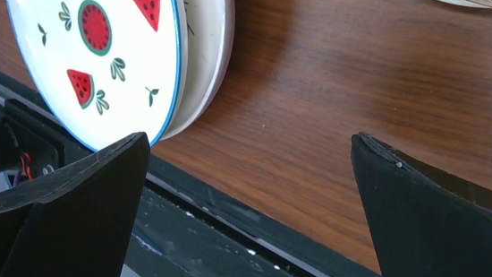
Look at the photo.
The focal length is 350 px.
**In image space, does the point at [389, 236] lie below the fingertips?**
Yes.

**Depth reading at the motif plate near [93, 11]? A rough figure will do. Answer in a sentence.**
The distance from the camera to the motif plate comes out to 10 inches.

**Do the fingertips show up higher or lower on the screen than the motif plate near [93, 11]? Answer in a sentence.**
The fingertips are lower in the shot.

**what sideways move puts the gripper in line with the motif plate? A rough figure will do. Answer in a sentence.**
Seen from the wrist camera, the motif plate is offset from the fingertips by 4 inches left.

